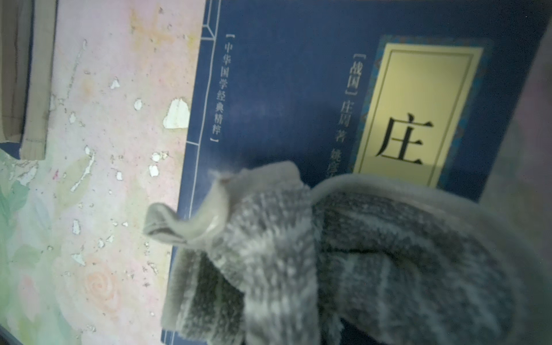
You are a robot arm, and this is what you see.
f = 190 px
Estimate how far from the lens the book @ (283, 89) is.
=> 8.9 cm
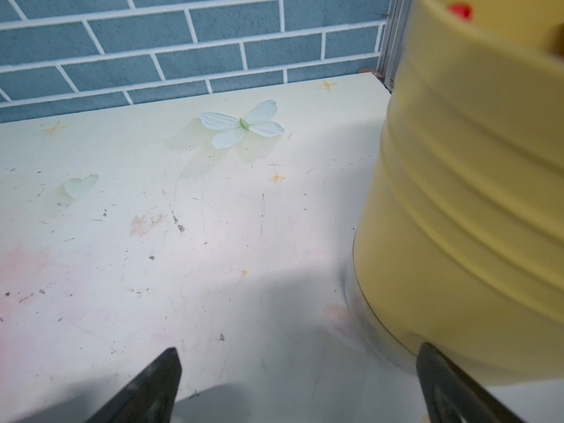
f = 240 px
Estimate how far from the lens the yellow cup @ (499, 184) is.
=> 4.9 cm
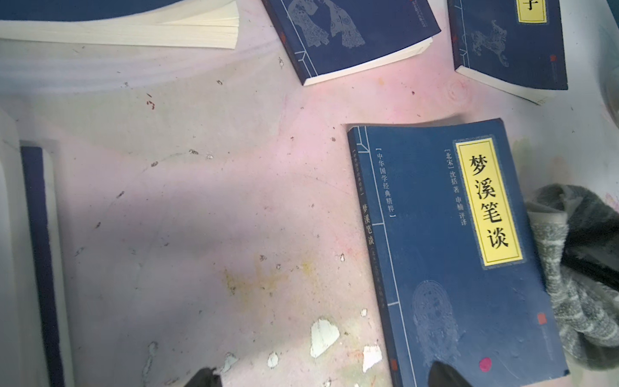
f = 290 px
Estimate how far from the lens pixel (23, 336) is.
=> 10.8 cm
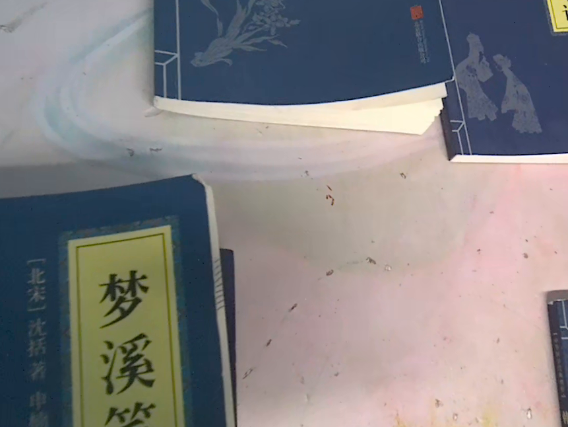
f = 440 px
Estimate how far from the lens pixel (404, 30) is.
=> 20.6 cm
